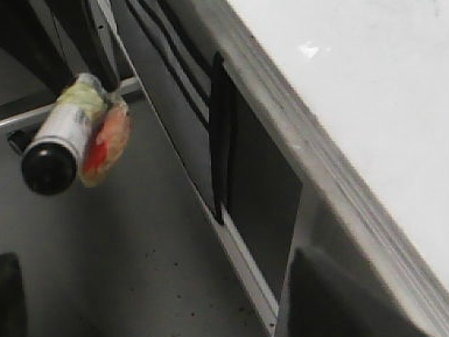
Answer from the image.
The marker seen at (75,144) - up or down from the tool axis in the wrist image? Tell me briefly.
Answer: Should be up.
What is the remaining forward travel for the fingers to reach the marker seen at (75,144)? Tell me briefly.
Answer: About 2.2 inches, forward only.
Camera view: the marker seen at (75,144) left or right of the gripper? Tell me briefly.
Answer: Left, as far as I can tell.
